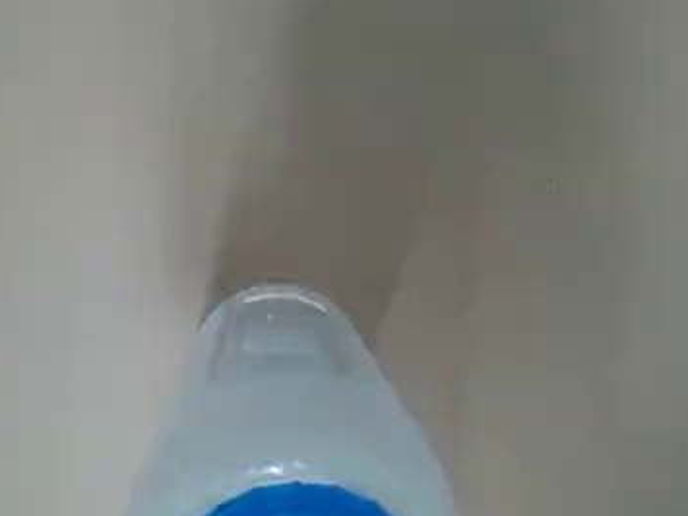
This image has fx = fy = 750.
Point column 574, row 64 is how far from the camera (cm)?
Depth: 38.9 cm.
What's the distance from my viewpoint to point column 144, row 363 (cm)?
I'd estimate 37.3 cm.
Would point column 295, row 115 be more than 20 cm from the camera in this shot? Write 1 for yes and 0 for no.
1
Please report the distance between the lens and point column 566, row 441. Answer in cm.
40.4 cm, roughly.
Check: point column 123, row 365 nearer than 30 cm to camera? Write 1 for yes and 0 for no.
0
